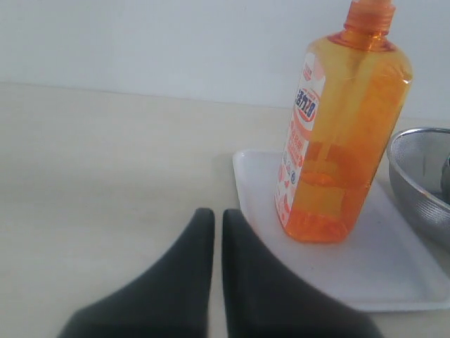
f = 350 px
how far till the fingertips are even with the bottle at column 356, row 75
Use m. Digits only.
0.170

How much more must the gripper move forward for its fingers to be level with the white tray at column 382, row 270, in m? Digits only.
0.183

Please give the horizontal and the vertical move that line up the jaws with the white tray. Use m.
right 0.155 and down 0.158

